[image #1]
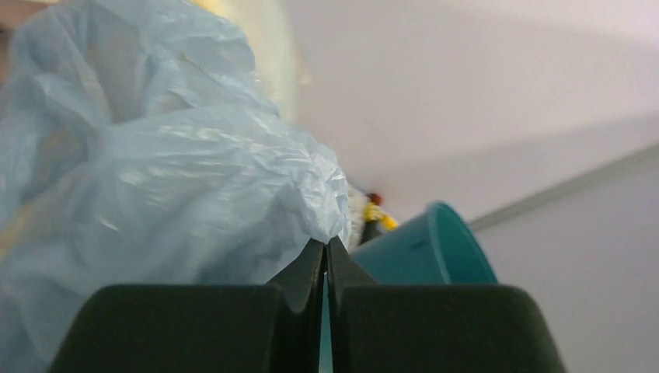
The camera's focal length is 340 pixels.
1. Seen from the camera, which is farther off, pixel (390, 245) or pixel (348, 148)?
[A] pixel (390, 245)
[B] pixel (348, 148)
B
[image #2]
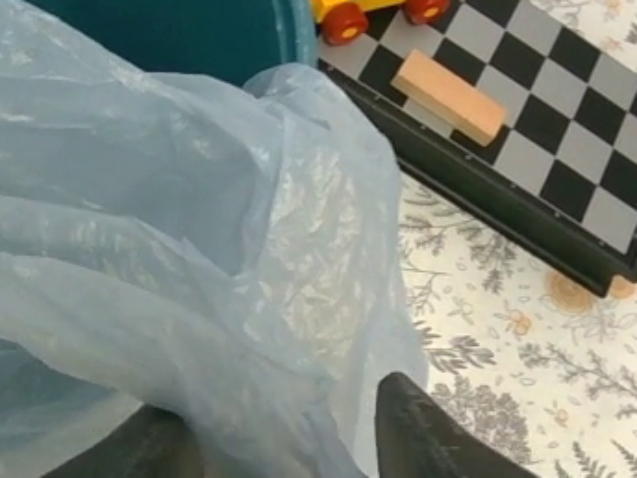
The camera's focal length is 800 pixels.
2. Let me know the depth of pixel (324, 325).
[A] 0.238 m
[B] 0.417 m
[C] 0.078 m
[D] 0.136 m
D
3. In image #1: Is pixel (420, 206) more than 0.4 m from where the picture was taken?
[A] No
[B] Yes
B
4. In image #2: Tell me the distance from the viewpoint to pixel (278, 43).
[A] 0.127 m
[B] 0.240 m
B
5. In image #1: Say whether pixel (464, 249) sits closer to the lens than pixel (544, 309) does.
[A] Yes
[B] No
A
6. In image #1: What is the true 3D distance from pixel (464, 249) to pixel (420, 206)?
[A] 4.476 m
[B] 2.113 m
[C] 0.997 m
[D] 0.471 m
D
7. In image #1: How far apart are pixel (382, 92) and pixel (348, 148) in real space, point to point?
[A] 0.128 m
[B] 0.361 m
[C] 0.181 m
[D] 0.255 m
C
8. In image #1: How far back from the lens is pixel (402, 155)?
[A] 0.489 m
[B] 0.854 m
B
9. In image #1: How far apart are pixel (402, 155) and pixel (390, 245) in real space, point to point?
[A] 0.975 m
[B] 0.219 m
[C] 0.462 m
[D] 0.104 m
C
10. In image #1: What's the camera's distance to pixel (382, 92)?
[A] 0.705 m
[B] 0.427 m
A
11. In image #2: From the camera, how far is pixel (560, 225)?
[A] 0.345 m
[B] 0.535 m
B
